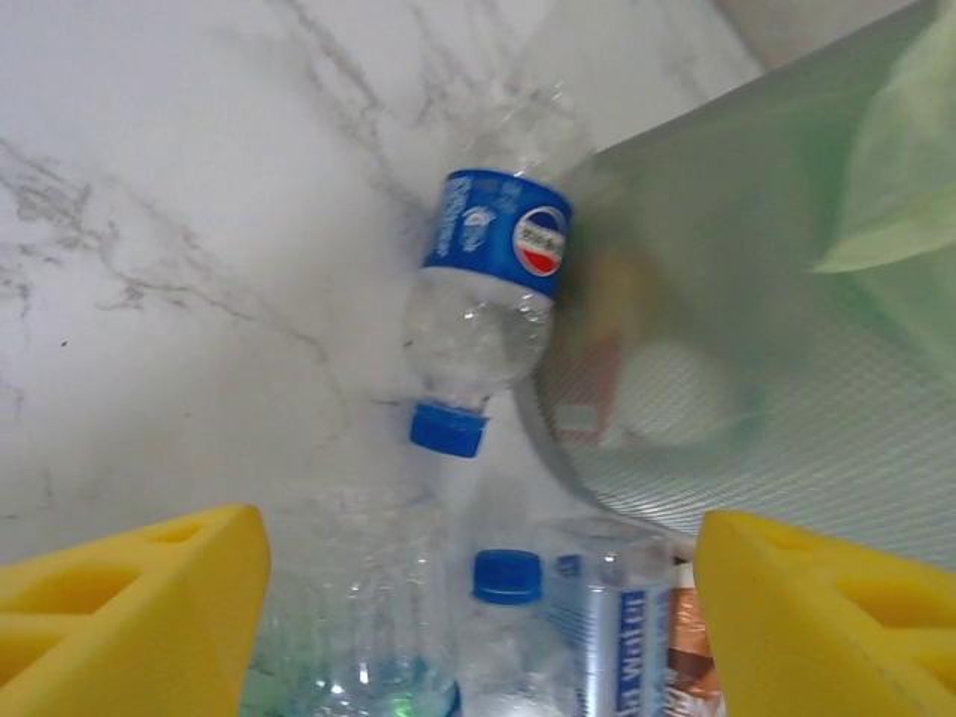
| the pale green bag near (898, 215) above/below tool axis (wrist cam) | Up 34mm. |
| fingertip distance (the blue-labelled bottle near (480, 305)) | 145mm. |
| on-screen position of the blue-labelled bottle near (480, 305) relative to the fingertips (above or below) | Above. |
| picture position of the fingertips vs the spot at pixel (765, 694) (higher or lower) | Higher. |
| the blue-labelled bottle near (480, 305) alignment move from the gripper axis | Left 2mm, down 24mm. |
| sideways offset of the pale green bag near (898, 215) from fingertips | Right 98mm. |
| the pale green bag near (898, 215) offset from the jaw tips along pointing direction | 69mm. |
